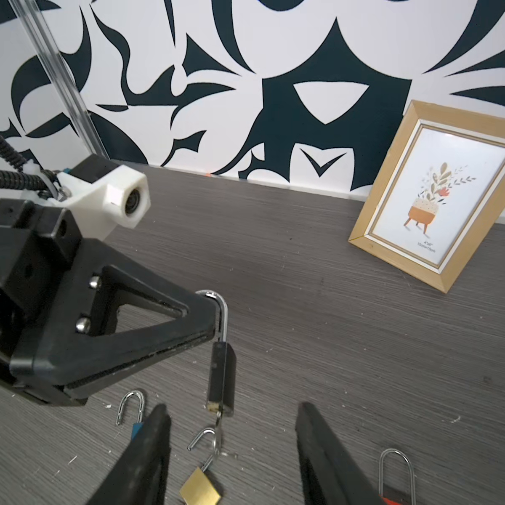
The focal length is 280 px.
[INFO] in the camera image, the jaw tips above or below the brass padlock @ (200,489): above
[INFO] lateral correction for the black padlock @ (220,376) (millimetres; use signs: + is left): 6
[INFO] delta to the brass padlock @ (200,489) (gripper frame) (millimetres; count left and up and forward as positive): (31, -229, 90)
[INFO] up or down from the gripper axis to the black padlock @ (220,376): down
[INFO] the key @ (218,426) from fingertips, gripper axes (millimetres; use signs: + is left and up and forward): (15, -210, 138)
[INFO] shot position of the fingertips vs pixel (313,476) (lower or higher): higher
